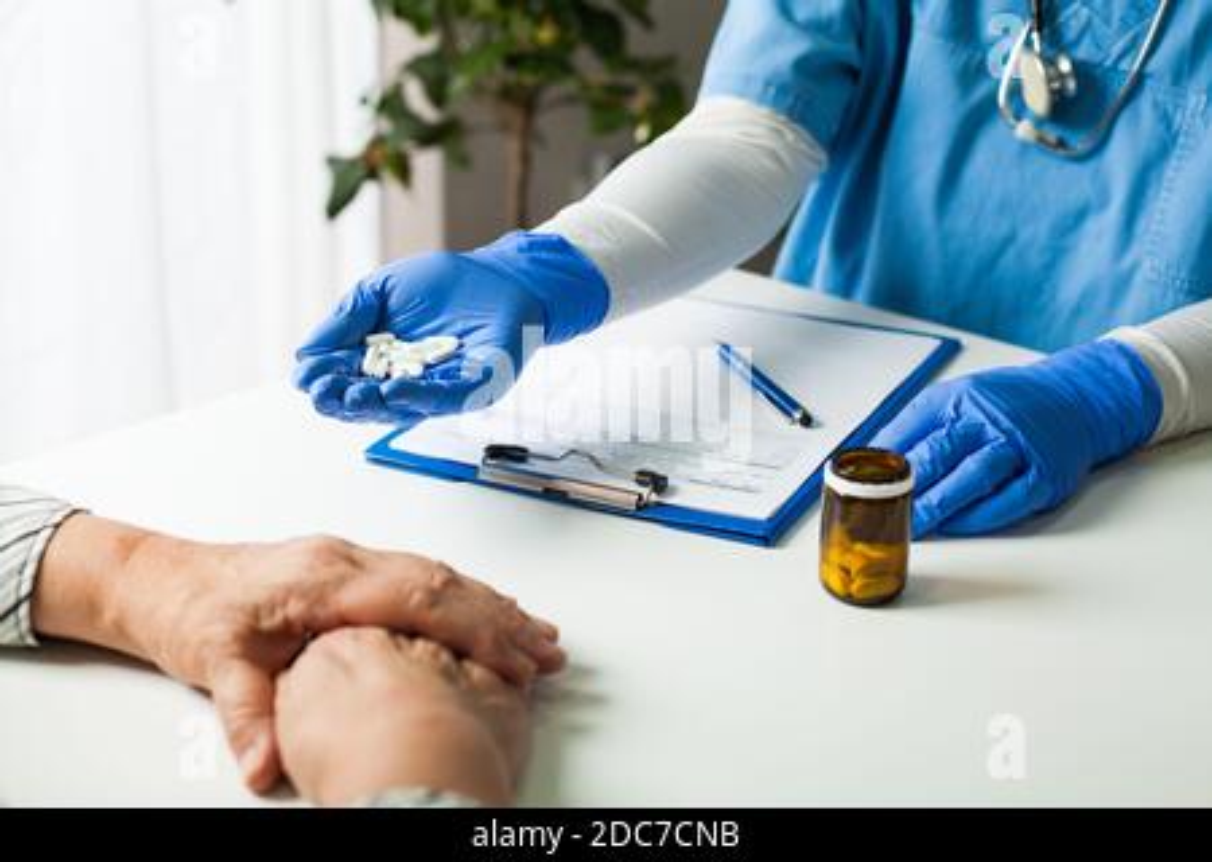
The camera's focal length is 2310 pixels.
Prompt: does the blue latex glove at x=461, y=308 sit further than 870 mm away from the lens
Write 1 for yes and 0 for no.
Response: 1

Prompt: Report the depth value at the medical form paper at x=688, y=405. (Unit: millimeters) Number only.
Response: 1365

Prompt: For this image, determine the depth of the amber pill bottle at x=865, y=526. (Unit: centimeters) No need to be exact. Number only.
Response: 116

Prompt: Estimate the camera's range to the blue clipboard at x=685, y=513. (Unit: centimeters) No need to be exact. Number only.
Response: 123

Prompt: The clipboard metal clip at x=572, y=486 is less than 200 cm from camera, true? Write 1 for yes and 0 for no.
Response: 1

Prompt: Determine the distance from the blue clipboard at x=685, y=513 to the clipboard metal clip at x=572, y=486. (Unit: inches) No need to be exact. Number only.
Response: 3

